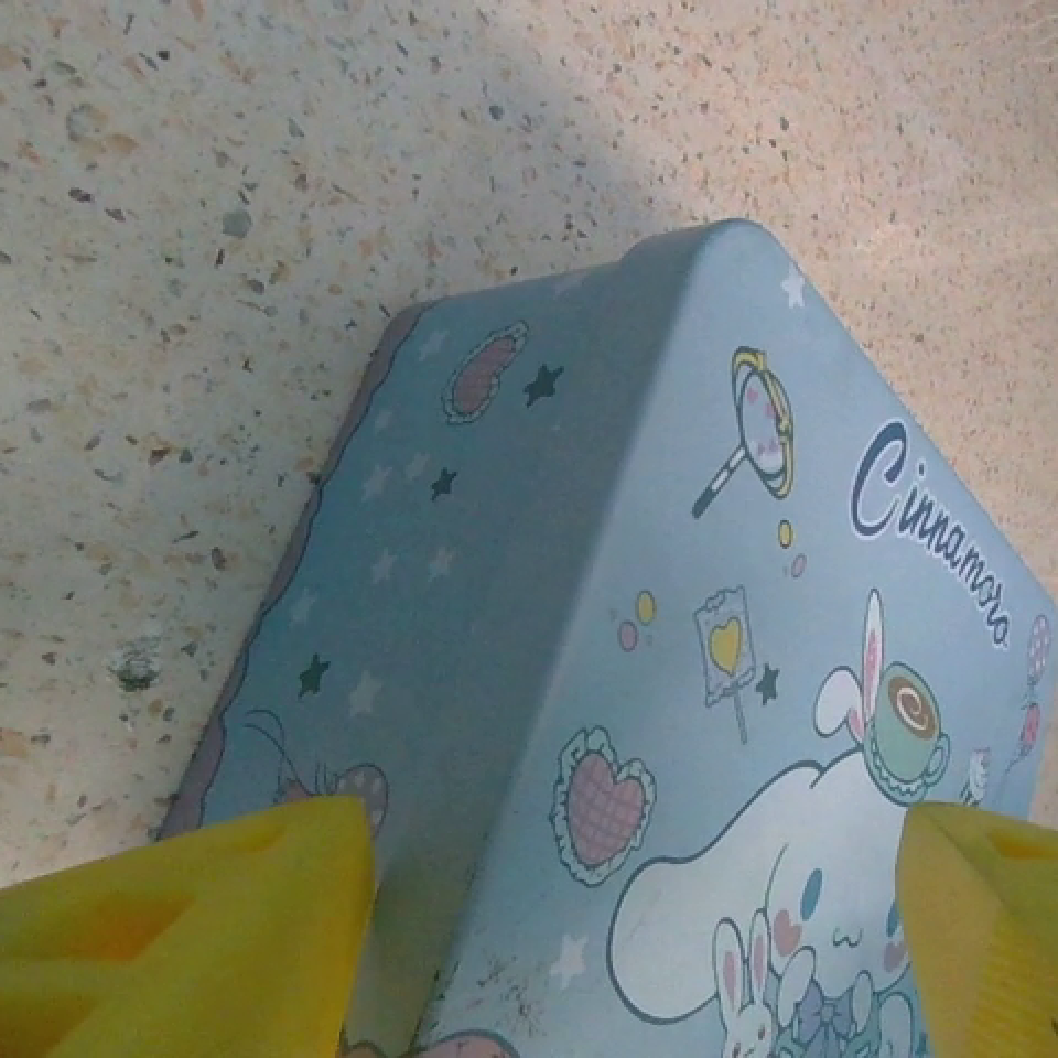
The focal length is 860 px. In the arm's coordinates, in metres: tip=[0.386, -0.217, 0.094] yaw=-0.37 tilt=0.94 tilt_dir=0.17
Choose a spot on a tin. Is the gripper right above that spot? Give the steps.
Tin: pixel (754, 552)
Going straight down, the gripper lands at: (587, 826)
Offset right in the image ≈ 0.031 m
Offset up in the image ≈ 0.029 m
Image right, in the arm's axes = (cos(yaw), sin(yaw)) = (cos(-0.37), sin(-0.37)) = (0.932, -0.362)
Image up, in the arm's axes = (-sin(yaw), cos(yaw)) = (0.362, 0.932)
Move = offset right × image right + offset up × image up = 0.031 × (0.932, -0.362) + 0.029 × (0.362, 0.932) = (0.039, 0.016) m
Goal = tip + move = (0.386, -0.217) + (0.039, 0.016) = (0.425, -0.201) m
Distance to move = √(0.039² + 0.016²) = 0.042 m
Lined up (within 0.02 m)? 0.042 ≥ 0.02, so no
